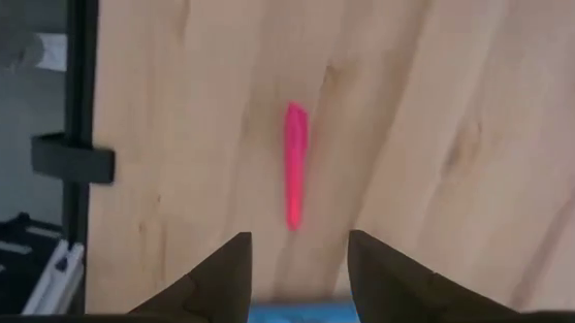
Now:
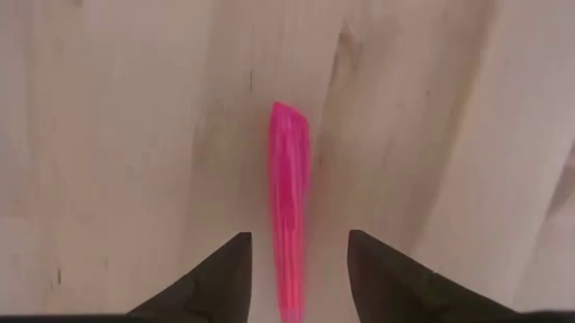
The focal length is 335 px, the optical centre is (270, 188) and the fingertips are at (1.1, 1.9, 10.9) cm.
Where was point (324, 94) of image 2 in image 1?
[318, 97]
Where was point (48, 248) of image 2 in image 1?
[153, 181]
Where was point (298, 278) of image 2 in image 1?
[299, 201]
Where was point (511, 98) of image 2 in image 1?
[425, 103]
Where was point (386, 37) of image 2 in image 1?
[354, 67]
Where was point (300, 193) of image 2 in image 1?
[302, 154]
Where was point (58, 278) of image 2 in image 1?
[158, 199]
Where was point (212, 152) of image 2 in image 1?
[252, 126]
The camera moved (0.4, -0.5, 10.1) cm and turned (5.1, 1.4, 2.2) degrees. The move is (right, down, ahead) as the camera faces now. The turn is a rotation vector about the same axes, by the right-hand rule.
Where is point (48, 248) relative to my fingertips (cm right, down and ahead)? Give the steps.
Match in image 1: (153, 181)
Lens distortion: small
Without the rotation = (153, 181) rotated by (-5.1, -1.4, -2.2) degrees = (144, 216)
Disparity in x = 144 - 48 = 96 px
Pixels from centre = 144 - 270 = -126 px
Depth = (focal length * move right - pixels from centre * move ahead) / disparity = (335 * 0.4 - (-126) * 10.1) / 96 = (134 - (-1272.6)) / 96 = 1406.6 / 96 = 14.7 cm
Right of the camera = (x - centre x) * depth / focal length = (48 - 270) * 14.7 / 335 = -9.7 cm
Down from the camera = (y - centre y) * depth / focal length = (248 - 188) * 14.7 / 335 = 2.6 cm
From the fingertips = (right, down, depth) - fingertips = (-9.7, 2.6, 14.7) - (1.1, 1.9, 10.9) = (-10.8, 0.7, 3.8) cm
Between the fingers? no
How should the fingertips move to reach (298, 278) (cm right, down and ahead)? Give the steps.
Match in image 1: (299, 201)
Lens distortion: small
Without the rotation = (299, 201) rotated by (-5.1, -1.4, -2.2) degrees = (292, 230)
Disparity in y = 230 - 278 = -48 px
Pixels from centre = 230 - 188 = 42 px
Depth = (focal length * move down - pixels from centre * move ahead) / disparity = (335 * (-0.5) - 42 * 10.1) / (-48) = (-167.5 - 424.2) / (-48) = -591.7 / (-48) = 12.3 cm
Right of the camera = (x - centre x) * depth / focal length = (298 - 270) * 12.3 / 335 = 1.0 cm
Down from the camera = (y - centre y) * depth / focal length = (278 - 188) * 12.3 / 335 = 3.3 cm
From the fingertips = (right, down, depth) - fingertips = (1.0, 3.3, 12.3) - (1.1, 1.9, 10.9) = (-0.1, 1.4, 1.4) cm
Between the fingers? no
